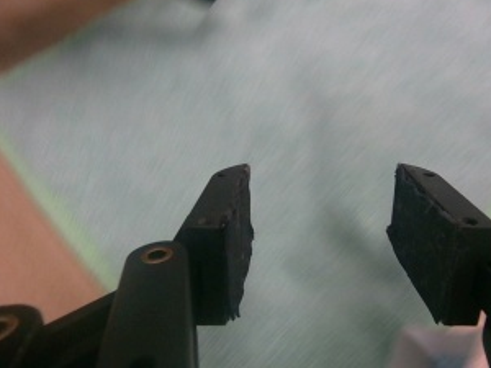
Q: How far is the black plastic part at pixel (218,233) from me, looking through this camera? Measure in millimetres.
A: 82 mm
